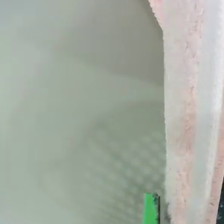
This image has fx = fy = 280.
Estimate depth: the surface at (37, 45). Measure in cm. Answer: 44.6
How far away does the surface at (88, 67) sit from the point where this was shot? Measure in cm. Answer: 45.9
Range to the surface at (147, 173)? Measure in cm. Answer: 48.9
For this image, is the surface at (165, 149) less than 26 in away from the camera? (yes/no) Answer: yes
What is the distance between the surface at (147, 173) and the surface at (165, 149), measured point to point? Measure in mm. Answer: 56
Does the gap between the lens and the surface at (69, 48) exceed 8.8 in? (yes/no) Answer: yes
